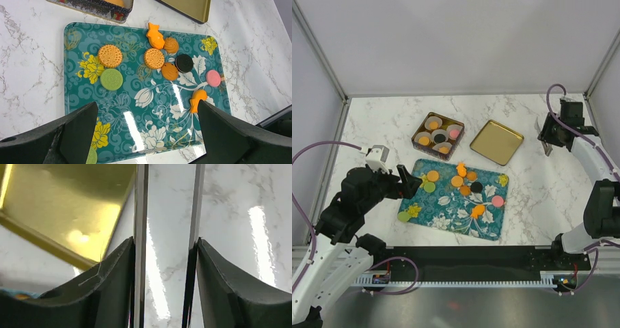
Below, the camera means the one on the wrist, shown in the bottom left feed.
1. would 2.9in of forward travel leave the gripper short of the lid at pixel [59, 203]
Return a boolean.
True
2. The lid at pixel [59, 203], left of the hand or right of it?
left
